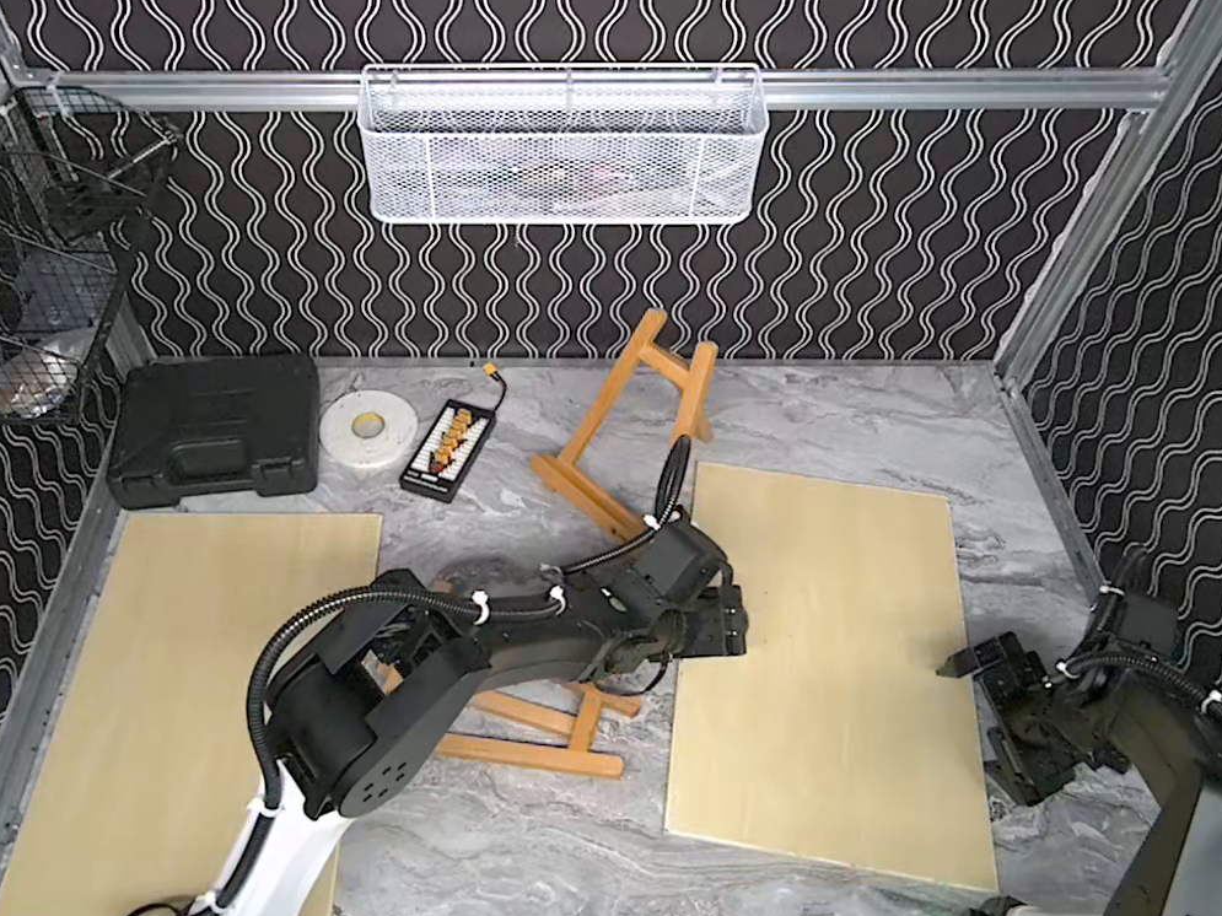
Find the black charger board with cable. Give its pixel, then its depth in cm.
(437, 468), 110.0 cm
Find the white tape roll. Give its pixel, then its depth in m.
(367, 432), 1.152 m
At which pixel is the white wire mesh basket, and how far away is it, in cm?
(590, 135), 61.1 cm
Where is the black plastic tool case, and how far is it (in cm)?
(188, 430), 108.2 cm
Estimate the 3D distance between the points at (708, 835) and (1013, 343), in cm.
79.2
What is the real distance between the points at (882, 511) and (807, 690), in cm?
26.8
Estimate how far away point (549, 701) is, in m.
0.924
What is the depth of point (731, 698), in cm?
92.7
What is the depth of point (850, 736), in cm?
90.7
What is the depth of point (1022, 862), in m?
0.844
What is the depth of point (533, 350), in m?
1.267
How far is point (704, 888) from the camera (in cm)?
82.3
